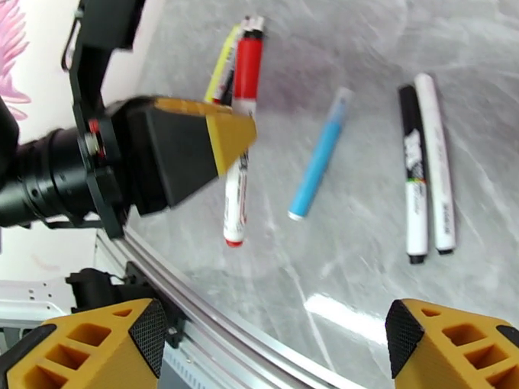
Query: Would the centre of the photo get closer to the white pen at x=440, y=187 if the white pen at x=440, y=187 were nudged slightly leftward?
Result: Yes.
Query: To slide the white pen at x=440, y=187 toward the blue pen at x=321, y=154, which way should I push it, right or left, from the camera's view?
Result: Left.
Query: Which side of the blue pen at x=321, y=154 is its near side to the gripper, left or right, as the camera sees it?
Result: Left.
